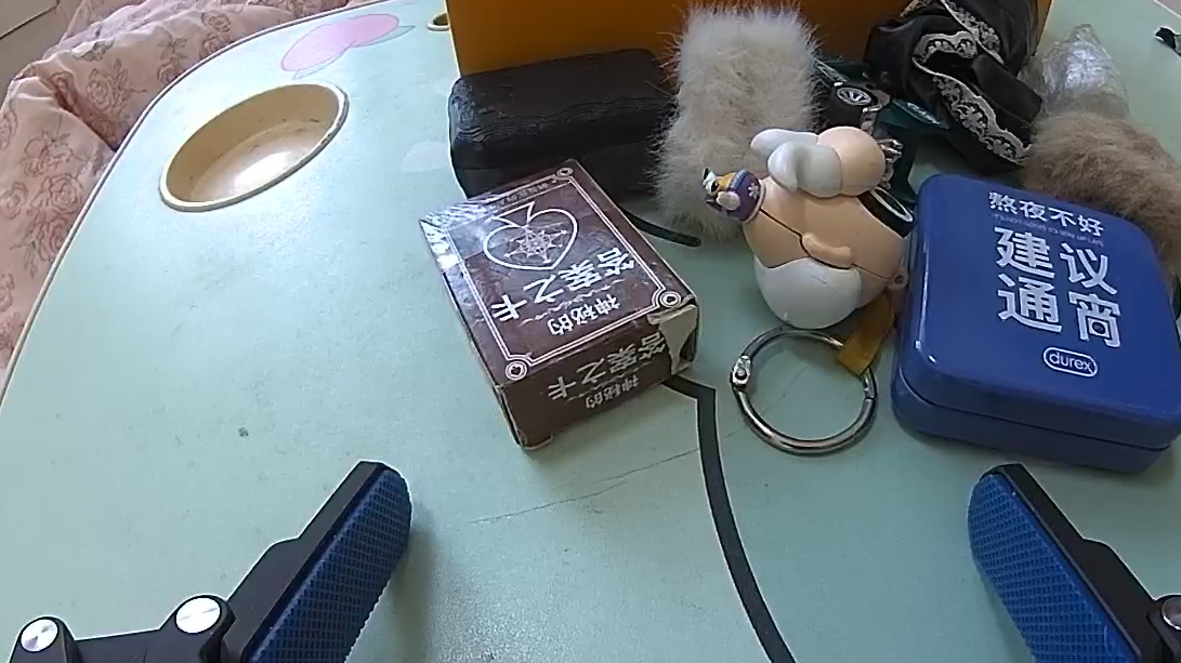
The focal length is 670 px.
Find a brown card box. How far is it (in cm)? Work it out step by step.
Location: (561, 304)
Endpoints: (469, 337), (656, 252)
Size in pixels = √((656 - 469)² + (337 - 252)²) = 205 px
Physical size ≈ 3.9 cm
Depth = focal length · physical size / size in pixels = 670 · 3.9 / 205 = 12.7 cm
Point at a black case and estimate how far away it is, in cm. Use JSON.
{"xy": [555, 120], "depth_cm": 15.2}
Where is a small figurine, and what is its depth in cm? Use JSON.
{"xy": [815, 239], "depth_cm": 12.5}
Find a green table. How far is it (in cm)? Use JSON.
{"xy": [474, 639], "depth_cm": 9.5}
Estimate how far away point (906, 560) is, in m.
0.105
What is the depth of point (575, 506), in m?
0.114
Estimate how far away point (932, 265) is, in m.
0.126
